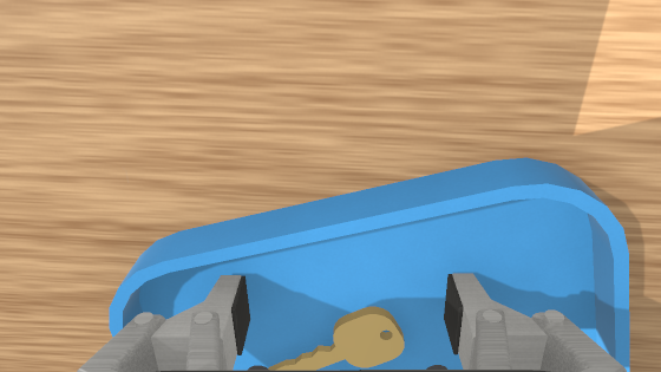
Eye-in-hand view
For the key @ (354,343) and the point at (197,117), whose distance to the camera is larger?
key @ (354,343)
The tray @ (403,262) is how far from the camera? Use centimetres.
14.4
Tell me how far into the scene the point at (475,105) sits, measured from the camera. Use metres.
0.125
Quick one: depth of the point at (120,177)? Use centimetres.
13.9
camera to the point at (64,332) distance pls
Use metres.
0.165
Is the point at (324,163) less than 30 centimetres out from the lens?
yes
